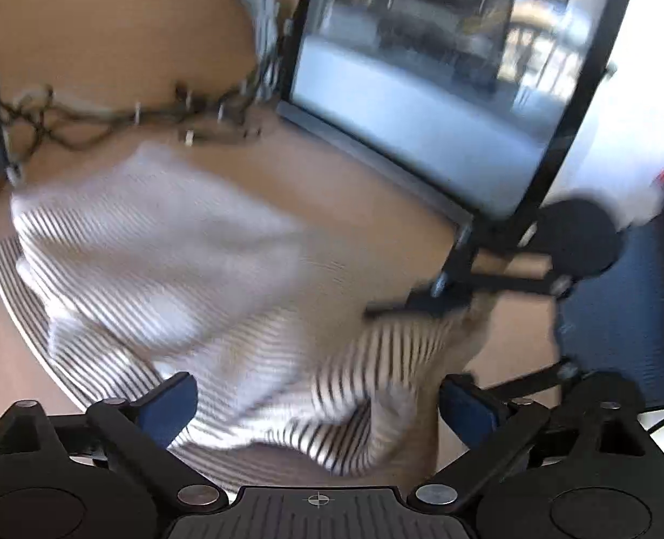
What's the range from the camera to point (52,2)? Roughly is fine. Reply in plain English.
Point (52,2) is at a depth of 24 centimeters.
the camera and point (236,61) less than 20 centimeters apart? Yes or no?
No.
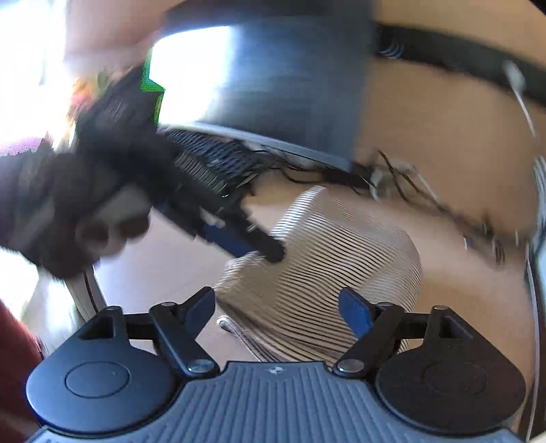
What's the range from the camera to point (121,289)? Roughly is fine. Reply in plain English.
Point (121,289) is at a depth of 25 centimeters.
the camera and point (468,277) less than 10 centimeters apart? Yes or no?
No.
